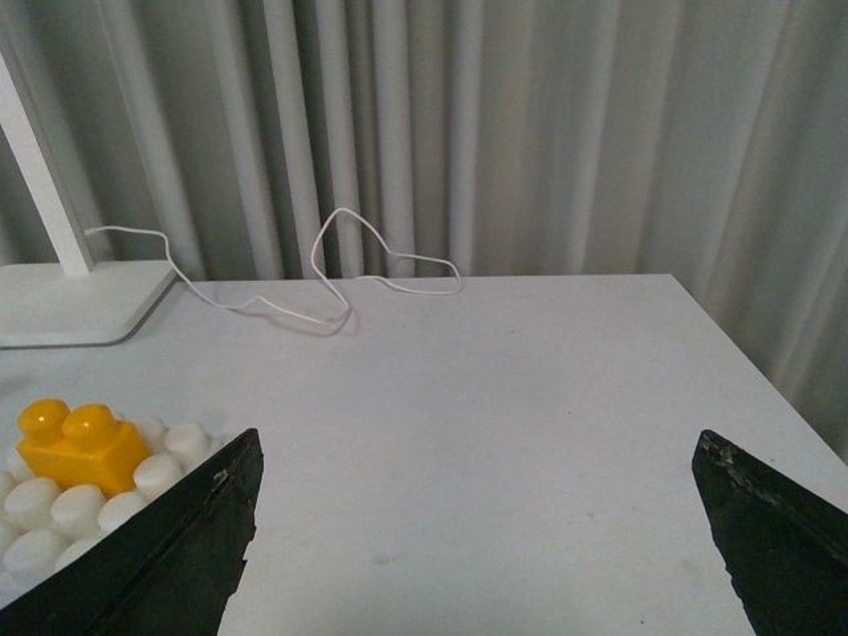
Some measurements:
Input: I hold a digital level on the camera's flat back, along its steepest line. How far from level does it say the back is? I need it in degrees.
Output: 59 degrees
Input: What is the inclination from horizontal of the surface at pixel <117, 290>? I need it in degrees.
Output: 1 degree
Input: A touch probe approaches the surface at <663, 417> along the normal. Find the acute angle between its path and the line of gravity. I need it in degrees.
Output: 0 degrees
